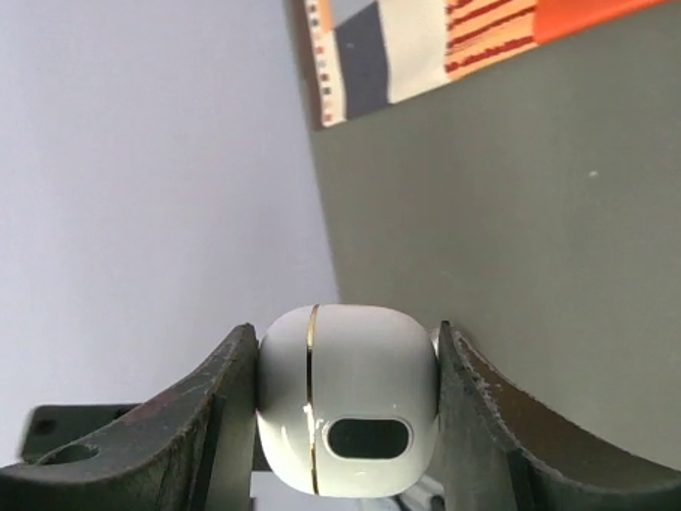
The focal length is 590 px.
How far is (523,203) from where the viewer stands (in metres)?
0.393

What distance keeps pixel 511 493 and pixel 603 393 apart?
32.7cm

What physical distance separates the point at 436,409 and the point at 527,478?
0.242 ft

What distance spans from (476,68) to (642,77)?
120 millimetres

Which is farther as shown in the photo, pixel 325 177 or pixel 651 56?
pixel 325 177

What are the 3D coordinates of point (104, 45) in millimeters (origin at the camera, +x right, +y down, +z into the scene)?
(-254, -226, 642)

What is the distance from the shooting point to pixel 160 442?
0.254 ft

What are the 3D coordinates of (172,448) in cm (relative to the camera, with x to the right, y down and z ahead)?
(-2.1, 2.5, 7.5)

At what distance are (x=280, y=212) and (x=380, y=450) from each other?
598 millimetres

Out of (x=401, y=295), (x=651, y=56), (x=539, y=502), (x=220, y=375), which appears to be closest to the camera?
(x=539, y=502)

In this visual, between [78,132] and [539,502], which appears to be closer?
[539,502]

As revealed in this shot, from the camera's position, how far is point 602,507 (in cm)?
4.7

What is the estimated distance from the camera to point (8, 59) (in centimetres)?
60.6

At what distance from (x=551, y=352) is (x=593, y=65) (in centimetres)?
19.0

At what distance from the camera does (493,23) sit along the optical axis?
0.372 m

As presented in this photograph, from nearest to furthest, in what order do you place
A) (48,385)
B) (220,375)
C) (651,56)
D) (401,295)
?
(220,375), (651,56), (401,295), (48,385)

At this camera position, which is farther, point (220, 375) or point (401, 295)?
point (401, 295)

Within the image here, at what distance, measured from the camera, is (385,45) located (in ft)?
1.641

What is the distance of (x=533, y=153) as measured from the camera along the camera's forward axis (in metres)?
0.373

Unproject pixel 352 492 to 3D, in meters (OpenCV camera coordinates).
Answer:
(0.003, 0.060, 0.147)

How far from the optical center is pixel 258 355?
0.434 ft

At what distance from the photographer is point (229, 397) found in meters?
0.103

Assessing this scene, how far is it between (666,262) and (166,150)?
534mm
